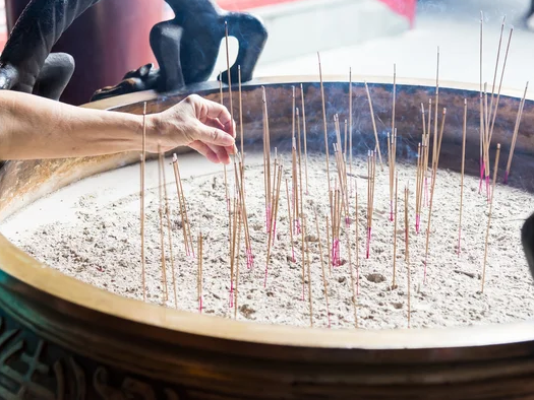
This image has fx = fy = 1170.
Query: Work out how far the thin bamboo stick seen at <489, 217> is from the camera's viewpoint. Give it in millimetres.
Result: ~1815 mm
